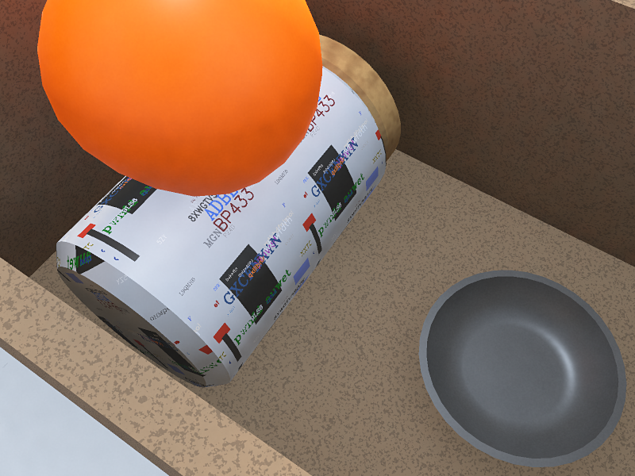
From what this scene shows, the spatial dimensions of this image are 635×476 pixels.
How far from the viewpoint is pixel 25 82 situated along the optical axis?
0.219m

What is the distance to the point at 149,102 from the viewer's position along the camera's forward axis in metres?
0.141

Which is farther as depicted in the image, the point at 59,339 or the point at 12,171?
the point at 12,171

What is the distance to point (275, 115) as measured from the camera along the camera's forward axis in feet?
0.507

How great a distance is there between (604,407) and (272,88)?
0.579 ft

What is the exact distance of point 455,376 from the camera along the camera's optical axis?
24.5cm

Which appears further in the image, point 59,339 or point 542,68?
point 542,68

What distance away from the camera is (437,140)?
28.8 cm

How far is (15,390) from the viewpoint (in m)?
0.249

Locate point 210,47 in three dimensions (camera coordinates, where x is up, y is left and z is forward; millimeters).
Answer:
(44, 25, 139)

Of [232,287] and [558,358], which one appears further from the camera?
[558,358]

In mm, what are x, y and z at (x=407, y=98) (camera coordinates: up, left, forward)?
(64, -42, 279)

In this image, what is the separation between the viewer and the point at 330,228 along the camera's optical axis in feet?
0.757

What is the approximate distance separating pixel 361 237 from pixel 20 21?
6.40 inches

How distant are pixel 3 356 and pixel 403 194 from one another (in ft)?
0.637

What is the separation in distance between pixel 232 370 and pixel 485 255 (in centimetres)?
13.3

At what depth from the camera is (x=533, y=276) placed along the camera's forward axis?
254mm
